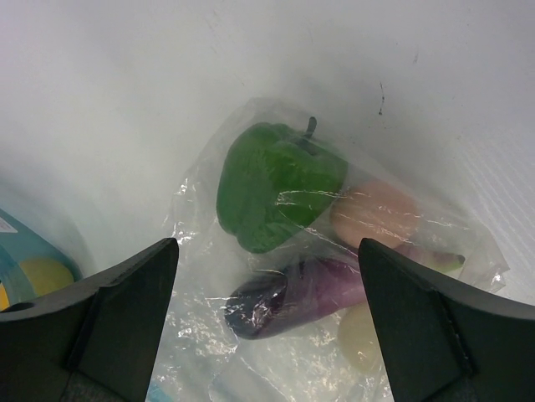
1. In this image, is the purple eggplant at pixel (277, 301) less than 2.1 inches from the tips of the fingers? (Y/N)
N
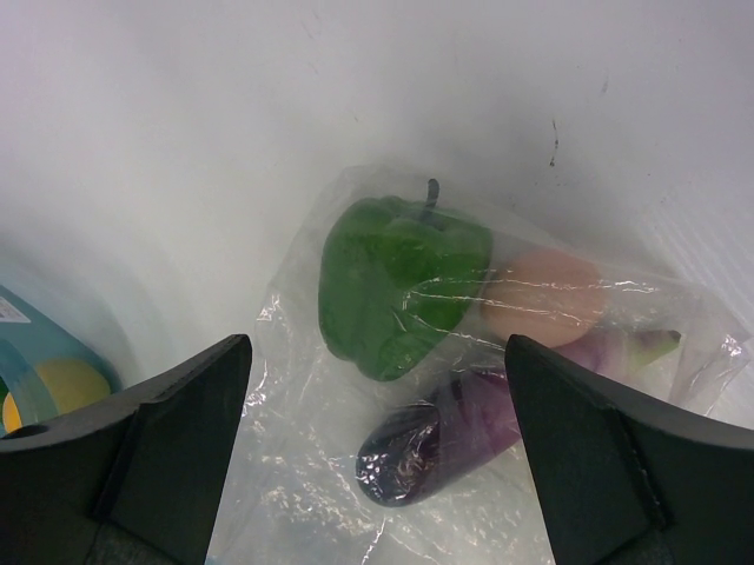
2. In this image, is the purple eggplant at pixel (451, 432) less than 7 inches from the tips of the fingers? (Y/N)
Y
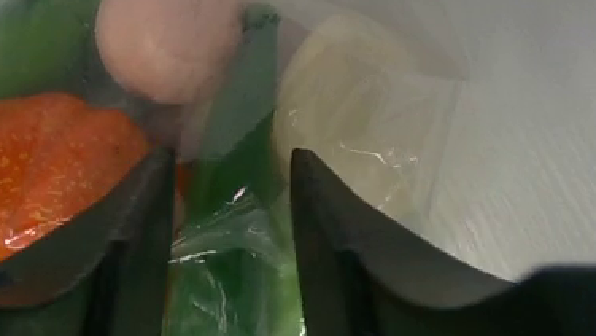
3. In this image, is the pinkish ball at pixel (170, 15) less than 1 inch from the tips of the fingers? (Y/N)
N
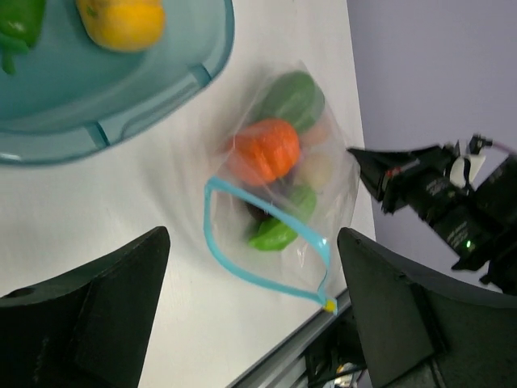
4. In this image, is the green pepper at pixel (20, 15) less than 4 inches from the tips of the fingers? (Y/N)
N
